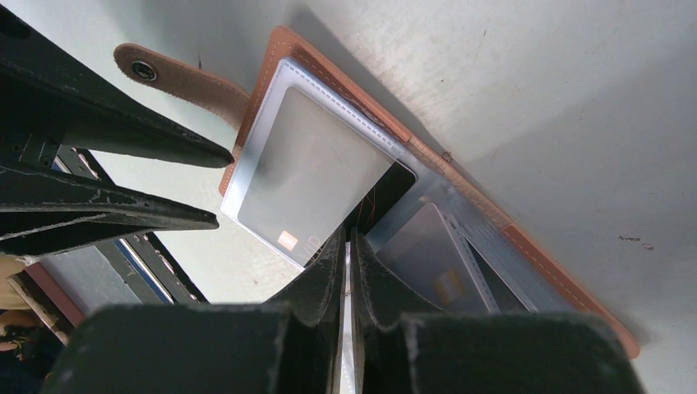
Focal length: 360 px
the spot at (307, 158) depth (from camera): 133 millimetres
the spot at (144, 162) camera distance: 231 millimetres
the spot at (205, 157) z-depth: 149 millimetres
depth reading for the spot at (54, 247): 143 millimetres
closer one (the spot at (560, 318), the spot at (680, 270)): The spot at (560, 318)
